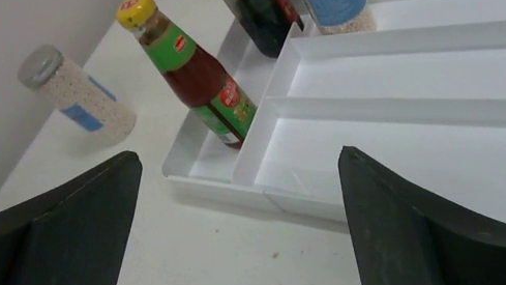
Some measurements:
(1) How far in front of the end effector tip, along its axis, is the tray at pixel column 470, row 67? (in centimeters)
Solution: Something like 17.4 centimeters.
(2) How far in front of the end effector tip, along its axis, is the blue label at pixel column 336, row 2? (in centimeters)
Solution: Something like 24.5 centimeters.
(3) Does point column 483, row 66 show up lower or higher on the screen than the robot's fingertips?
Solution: Point column 483, row 66 is higher in the photo.
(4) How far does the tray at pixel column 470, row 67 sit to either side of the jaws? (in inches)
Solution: Just about 7.8 inches right.
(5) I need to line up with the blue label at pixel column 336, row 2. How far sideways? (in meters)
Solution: 0.088 meters right, approximately.
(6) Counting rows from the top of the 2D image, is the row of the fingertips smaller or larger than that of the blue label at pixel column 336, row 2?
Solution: The row number is larger for the fingertips.
